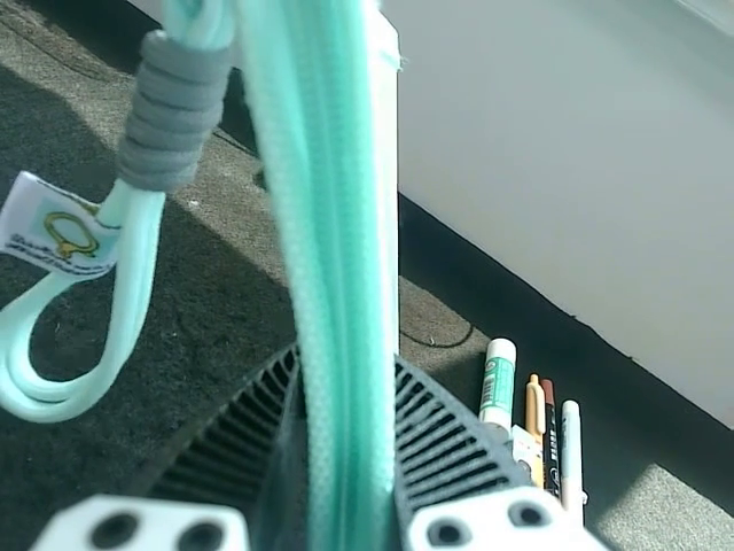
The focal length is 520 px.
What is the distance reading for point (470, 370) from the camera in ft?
1.163

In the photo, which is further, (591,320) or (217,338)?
(591,320)

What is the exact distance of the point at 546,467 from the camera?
1.007 feet

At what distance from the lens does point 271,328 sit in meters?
0.305

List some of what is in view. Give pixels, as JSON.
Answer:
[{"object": "small tag", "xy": [56, 234]}, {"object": "gray sleeve", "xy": [171, 108]}]

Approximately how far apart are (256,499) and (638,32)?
1.357 ft

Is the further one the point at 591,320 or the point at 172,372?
the point at 591,320

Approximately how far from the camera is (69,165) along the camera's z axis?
1.085 feet

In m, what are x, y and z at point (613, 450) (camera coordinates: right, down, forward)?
(0.173, 0.125, 0.359)

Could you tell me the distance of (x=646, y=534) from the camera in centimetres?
31.7

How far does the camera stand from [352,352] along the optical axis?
96mm

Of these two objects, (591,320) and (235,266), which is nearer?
(235,266)

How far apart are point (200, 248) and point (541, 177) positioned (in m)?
0.285

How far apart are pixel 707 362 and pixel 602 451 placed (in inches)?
7.13

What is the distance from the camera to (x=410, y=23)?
0.424m

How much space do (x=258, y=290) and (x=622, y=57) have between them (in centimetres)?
31.1

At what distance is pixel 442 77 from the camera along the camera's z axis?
17.05 inches

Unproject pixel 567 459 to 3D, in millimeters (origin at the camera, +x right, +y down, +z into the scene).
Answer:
(125, 116, 318)
